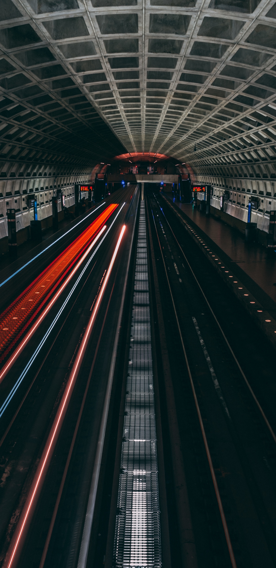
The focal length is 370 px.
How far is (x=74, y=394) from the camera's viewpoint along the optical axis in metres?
10.8

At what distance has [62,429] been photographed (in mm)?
9406

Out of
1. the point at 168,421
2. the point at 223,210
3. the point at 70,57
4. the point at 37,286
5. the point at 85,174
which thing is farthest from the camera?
the point at 85,174

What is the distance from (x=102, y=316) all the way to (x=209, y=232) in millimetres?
21318

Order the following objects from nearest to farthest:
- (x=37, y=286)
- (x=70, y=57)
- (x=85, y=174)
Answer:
(x=70, y=57)
(x=37, y=286)
(x=85, y=174)

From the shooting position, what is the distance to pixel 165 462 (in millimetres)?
8445

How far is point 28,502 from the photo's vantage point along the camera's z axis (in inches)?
293

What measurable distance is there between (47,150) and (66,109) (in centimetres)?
1158

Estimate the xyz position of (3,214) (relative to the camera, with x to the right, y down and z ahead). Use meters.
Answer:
(-9.92, -5.10, 27.62)

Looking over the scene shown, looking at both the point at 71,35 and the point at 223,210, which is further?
the point at 223,210

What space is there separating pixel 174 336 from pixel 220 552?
28.8 ft

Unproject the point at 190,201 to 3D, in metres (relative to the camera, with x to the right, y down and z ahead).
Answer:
(9.32, -14.64, 66.62)

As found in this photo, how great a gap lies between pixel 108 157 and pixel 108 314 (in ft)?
177

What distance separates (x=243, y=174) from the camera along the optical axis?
34.2 m

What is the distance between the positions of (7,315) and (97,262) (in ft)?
32.7

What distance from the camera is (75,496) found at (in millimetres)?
7523

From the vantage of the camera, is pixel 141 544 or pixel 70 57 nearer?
pixel 141 544

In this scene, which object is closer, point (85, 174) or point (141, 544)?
point (141, 544)

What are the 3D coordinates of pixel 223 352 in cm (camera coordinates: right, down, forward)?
(310, 247, 1364)

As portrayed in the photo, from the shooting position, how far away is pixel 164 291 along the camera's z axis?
20.7 meters

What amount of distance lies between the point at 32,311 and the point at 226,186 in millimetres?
33911

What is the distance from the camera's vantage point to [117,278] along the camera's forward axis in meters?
21.5

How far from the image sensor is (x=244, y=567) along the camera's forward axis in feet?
20.6
